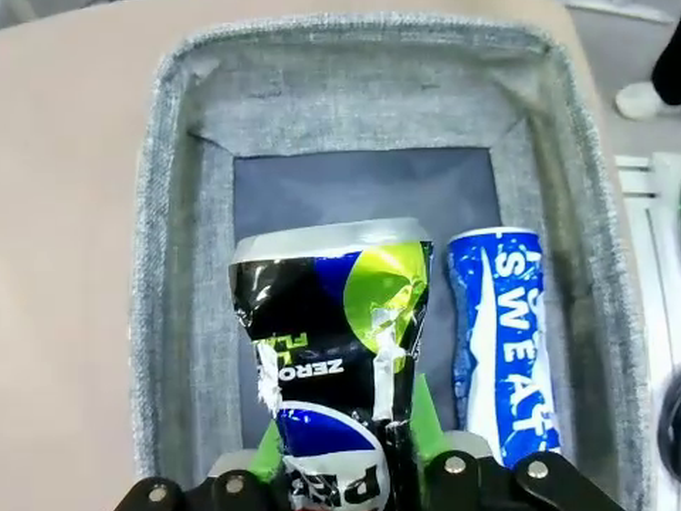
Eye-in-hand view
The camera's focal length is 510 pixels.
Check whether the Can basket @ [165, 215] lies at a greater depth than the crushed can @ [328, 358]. Yes.
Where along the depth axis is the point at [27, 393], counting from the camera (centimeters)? About 27.1 cm.
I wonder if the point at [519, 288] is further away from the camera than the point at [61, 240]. No.
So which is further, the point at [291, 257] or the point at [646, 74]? The point at [646, 74].
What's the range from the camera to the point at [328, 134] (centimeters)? About 31.2 cm.
